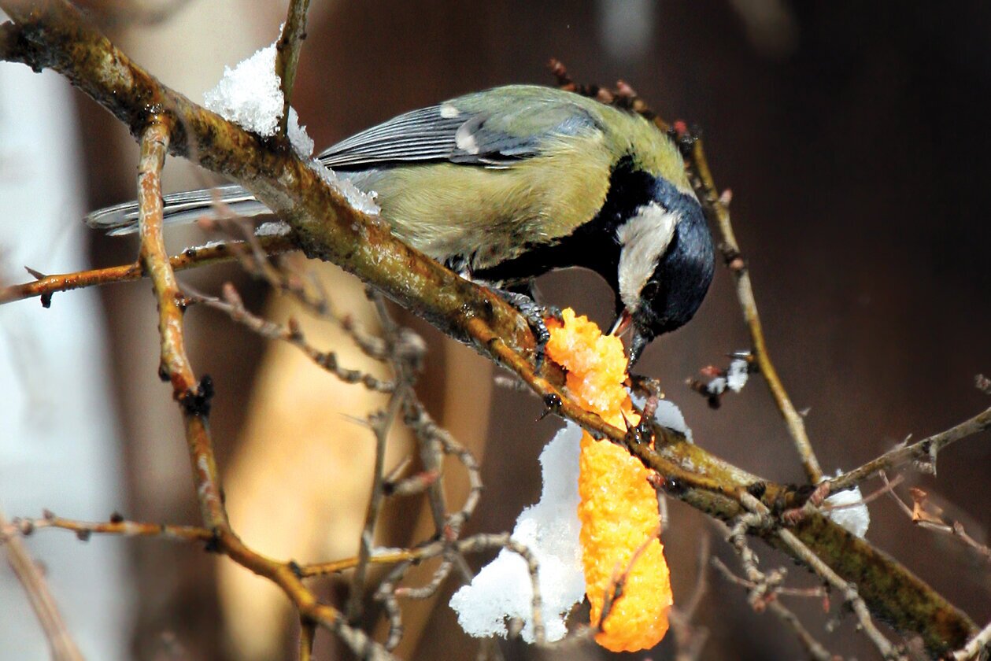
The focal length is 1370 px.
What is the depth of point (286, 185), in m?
0.228
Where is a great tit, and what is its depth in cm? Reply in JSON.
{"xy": [523, 199], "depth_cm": 31.3}
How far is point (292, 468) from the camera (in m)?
0.356
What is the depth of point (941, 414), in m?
0.368
